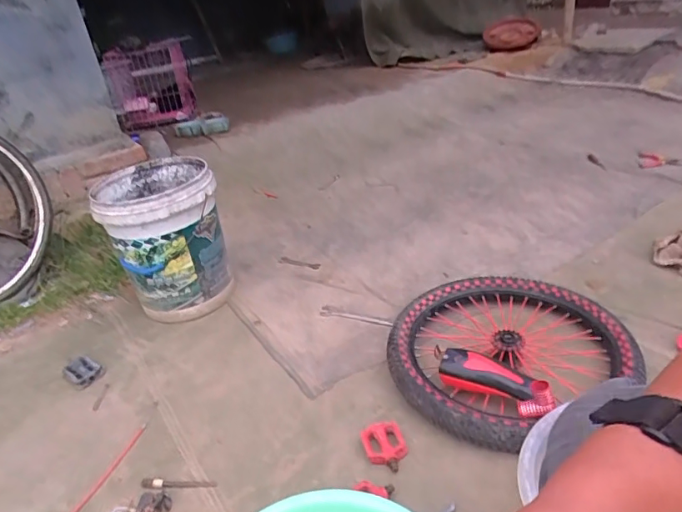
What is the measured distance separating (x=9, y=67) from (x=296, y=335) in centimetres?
129.7

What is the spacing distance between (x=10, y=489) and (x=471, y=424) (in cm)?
86.1

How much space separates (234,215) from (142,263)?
60.1cm

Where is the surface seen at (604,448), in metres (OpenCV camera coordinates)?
(0.126, 0.092, 0.242)

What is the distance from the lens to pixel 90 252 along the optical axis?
179.9 centimetres

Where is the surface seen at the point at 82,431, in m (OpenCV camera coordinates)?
(-0.537, 0.364, 1.052)

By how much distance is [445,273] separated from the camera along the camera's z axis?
4.560 ft

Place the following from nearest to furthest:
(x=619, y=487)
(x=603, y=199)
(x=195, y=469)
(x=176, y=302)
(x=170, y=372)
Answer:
(x=619, y=487)
(x=195, y=469)
(x=170, y=372)
(x=176, y=302)
(x=603, y=199)

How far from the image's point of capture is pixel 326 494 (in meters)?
0.713

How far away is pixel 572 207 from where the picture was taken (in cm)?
150.6

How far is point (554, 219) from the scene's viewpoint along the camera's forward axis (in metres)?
1.473

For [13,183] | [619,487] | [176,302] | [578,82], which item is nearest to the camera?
[619,487]

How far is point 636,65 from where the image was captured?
1996mm

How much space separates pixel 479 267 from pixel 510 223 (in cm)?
20.2

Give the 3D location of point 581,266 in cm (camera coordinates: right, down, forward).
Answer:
(61.2, 2.7, 129.1)

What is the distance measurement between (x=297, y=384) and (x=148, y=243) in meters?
0.511

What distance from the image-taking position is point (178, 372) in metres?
1.199

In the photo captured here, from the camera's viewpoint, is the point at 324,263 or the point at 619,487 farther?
the point at 324,263

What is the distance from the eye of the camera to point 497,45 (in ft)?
7.123

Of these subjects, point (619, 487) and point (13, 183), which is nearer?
point (619, 487)

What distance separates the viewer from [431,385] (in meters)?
0.971

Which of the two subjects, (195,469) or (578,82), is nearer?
(195,469)

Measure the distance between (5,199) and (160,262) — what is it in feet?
2.558
